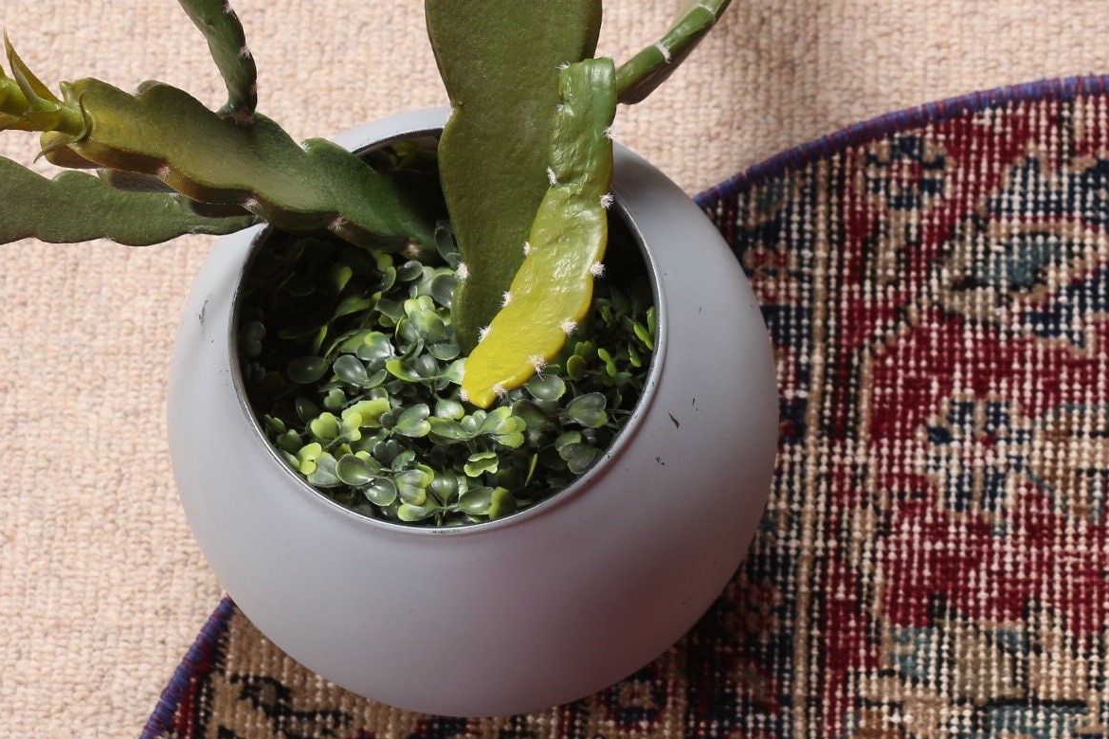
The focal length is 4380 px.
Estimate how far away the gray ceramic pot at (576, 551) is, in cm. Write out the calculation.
Opposite edges: (166, 425), (777, 425)
Real span ~ 18.8 cm
Span in the image = 777 - 166 = 611 px
Distance from the camera = focal length * real span / span in the image = 4380 * 18.8 / 611 = 134.8 cm
